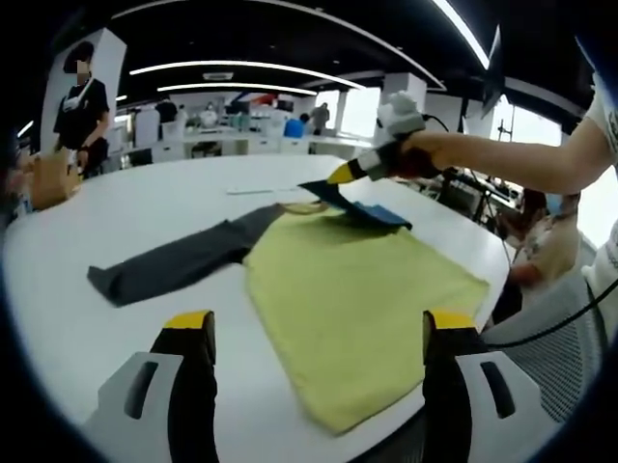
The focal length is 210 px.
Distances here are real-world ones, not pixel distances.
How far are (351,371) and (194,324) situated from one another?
0.151 m

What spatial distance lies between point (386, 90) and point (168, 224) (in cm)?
507.6

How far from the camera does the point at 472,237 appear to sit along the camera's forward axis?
1.556 feet

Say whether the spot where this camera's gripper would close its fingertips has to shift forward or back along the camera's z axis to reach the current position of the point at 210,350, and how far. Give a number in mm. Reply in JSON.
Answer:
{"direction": "back", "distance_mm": 52}

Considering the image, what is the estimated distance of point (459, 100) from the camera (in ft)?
10.797

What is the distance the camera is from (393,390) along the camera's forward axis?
0.453 ft

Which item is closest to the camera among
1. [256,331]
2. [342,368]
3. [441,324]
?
[441,324]

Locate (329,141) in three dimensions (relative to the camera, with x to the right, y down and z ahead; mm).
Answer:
(181, -1312, 2923)

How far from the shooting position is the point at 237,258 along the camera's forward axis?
0.946 ft

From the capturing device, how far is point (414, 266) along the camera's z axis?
325 millimetres

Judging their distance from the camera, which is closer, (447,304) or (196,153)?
(447,304)

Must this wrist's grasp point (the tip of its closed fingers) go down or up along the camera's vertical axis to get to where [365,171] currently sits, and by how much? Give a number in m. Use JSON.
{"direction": "up", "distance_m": 0.134}

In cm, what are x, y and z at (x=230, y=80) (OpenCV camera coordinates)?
(-274.4, -461.9, 477.5)

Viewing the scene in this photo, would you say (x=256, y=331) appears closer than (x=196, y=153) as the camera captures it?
Yes

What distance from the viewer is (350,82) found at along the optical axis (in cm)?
474.1

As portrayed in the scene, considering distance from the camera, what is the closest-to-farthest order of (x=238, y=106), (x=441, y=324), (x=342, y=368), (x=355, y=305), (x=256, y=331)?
(x=441, y=324) < (x=342, y=368) < (x=256, y=331) < (x=355, y=305) < (x=238, y=106)

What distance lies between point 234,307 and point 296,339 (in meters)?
0.081

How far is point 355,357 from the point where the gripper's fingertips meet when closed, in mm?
101

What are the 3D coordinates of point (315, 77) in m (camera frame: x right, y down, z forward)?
(-0.078, -4.590, 5.055)

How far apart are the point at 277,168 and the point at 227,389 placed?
2.587 feet

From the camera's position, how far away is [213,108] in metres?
4.750

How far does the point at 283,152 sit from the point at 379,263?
2.367 metres

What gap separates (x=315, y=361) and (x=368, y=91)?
6.238m

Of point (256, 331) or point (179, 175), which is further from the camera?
point (179, 175)

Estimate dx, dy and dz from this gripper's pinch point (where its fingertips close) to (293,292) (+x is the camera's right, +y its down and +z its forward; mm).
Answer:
(-28, 30, 120)

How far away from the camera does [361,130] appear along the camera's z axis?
5172 millimetres

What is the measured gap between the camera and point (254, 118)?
481.7 centimetres
